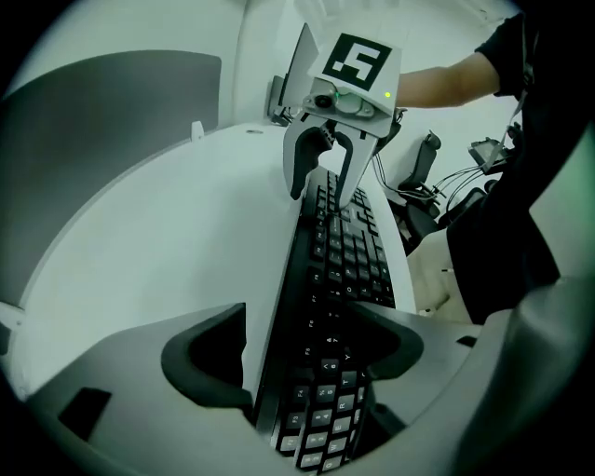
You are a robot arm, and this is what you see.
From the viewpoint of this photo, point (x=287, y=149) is 17 cm away.
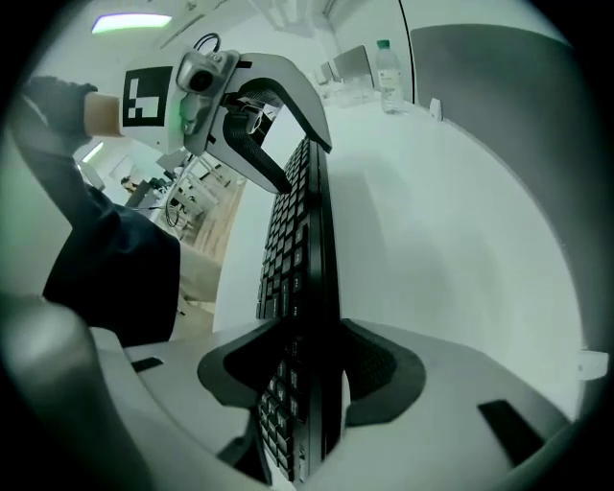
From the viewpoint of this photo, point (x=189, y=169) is 192 cm away.
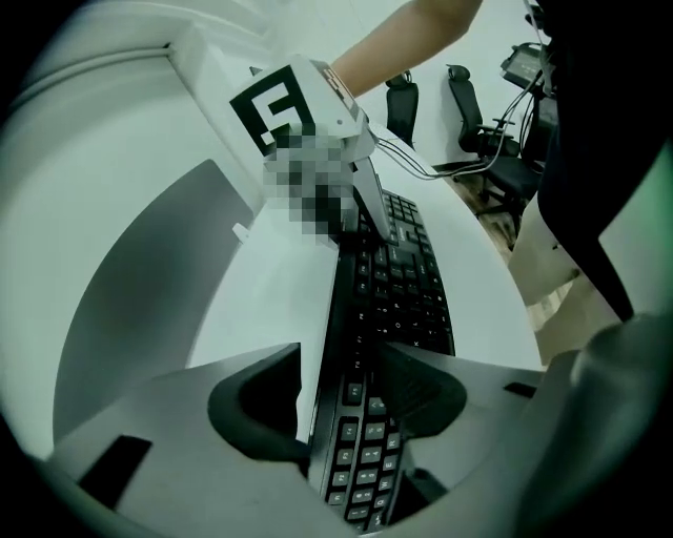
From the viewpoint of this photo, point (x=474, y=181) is 124 cm away.
